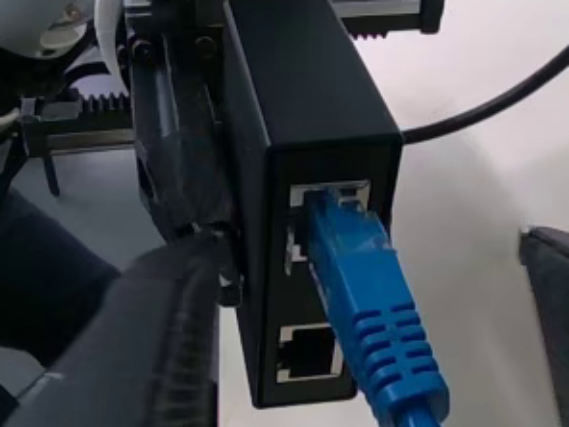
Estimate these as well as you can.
1. Depth estimate for the point at column 129, row 293, please. (Unit: centimeters) Leave out the unit.
8.1
2. Depth estimate for the point at column 139, row 299, please. (Unit: centimeters) Leave out the unit.
7.9
3. Depth estimate for the point at column 106, row 25, please. (Unit: centimeters) Leave out the unit.
19.7
4. Depth estimate for the point at column 285, row 426, please. (Unit: centimeters) Leave out the unit.
26.3
5. Depth estimate for the point at column 37, row 412, please. (Unit: centimeters) Leave out the unit.
6.5
6. Depth estimate for the point at column 398, row 381, please. (Unit: centimeters) Leave out the unit.
10.0
